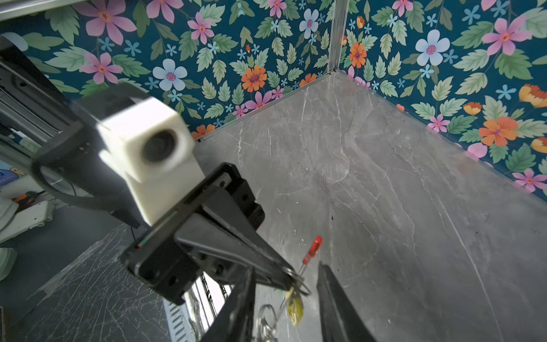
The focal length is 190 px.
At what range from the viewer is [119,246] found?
464 mm

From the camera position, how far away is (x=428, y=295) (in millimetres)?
379

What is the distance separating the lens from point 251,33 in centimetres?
61.3

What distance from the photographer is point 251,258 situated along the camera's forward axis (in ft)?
0.387

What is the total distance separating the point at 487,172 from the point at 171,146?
2.415 ft

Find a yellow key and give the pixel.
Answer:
(295, 308)

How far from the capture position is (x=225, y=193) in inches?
5.78

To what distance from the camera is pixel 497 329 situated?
0.346 metres

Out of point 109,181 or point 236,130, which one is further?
point 236,130

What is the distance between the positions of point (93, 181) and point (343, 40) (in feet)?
2.900

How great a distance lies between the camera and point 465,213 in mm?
464

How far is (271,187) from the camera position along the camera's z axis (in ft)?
1.760

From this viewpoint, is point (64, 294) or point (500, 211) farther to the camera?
point (500, 211)

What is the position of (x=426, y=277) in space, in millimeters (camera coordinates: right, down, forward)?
(287, 218, 397)

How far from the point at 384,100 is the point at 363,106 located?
3.31 inches

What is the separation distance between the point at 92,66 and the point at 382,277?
797 millimetres

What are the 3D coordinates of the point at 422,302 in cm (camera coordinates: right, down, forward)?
(26.3, 25.2, 37.5)
